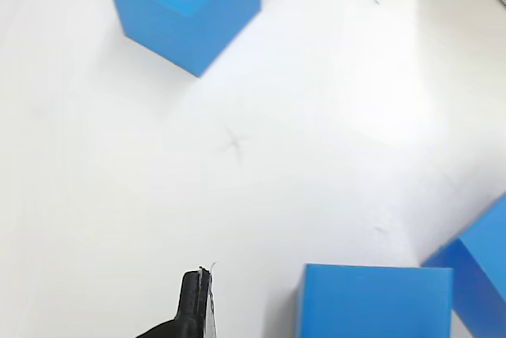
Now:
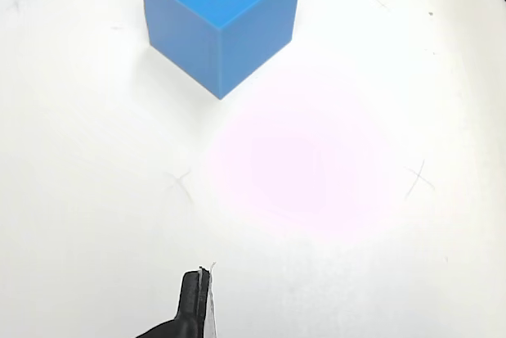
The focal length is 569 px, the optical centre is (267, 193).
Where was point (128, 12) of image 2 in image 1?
[404, 213]
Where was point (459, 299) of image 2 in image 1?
out of view
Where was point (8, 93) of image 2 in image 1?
[243, 307]
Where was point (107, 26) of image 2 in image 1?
[378, 230]
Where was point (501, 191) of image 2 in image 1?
out of view
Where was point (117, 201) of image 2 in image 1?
out of view
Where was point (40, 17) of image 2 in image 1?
[282, 187]
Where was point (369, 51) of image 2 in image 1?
out of view
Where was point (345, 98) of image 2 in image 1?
out of view
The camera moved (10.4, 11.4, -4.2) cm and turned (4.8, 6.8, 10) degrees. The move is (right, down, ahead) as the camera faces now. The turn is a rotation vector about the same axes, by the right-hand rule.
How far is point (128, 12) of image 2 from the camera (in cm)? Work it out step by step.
In image 1: (404, 213)
Lens distortion: too large to triangulate
Estimated depth ~ 27.2 cm
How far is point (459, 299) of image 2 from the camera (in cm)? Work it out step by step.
In image 1: out of view, so can't triangulate
Estimated depth ~ 22.3 cm
